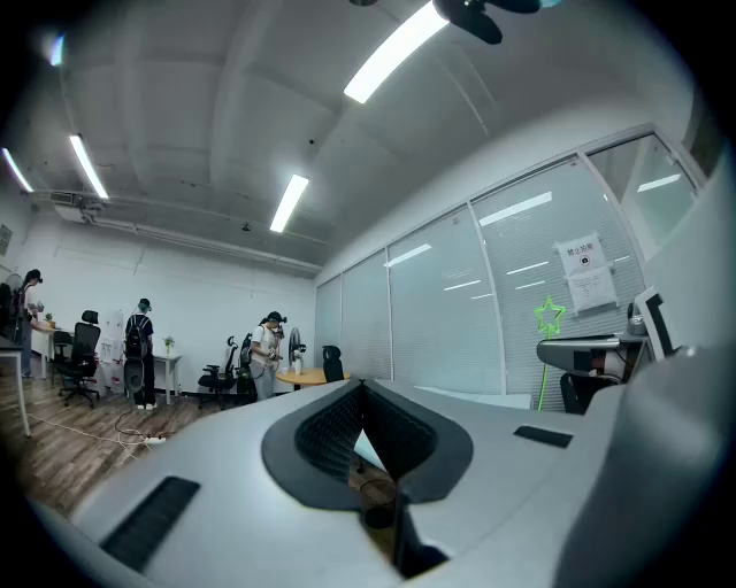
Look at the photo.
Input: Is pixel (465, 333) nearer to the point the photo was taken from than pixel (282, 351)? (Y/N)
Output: Y.
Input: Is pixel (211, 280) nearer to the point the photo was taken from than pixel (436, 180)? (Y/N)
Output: N.
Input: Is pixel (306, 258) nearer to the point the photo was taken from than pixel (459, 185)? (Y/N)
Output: N.
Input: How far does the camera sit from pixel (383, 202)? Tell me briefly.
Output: The depth is 2.51 m.
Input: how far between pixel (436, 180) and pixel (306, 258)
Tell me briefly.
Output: approx 3.32 m
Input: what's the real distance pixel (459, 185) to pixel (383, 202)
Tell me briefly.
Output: The distance is about 1.24 m.
